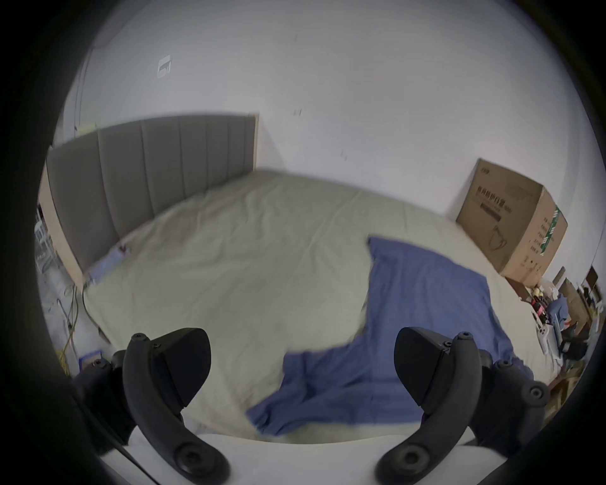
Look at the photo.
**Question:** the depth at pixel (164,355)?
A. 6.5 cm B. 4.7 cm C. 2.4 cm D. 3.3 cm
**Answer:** B.

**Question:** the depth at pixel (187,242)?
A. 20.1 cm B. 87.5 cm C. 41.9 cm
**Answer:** C.

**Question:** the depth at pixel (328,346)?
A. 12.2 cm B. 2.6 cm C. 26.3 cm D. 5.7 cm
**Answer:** C.

